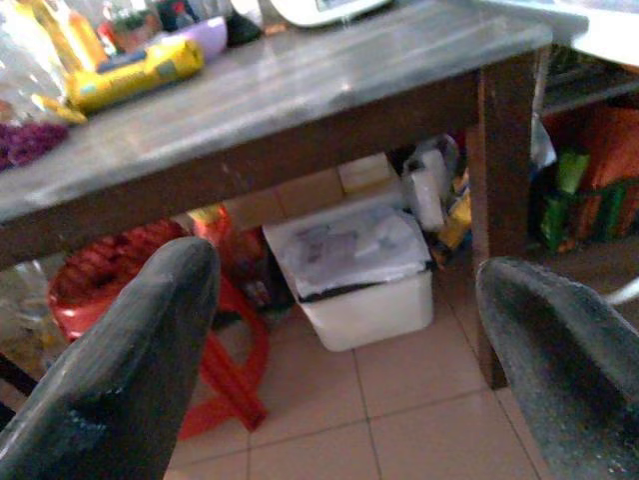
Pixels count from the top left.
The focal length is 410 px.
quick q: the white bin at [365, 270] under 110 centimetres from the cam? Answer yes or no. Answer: Yes
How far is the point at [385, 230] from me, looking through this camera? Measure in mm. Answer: That's 953 millimetres.
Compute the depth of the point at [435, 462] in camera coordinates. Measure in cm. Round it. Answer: 80 centimetres.
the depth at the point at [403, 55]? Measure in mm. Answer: Its depth is about 467 millimetres.
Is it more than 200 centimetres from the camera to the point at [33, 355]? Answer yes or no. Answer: No
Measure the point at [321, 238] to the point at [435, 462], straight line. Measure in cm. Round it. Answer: Roughly 54 centimetres in a straight line.
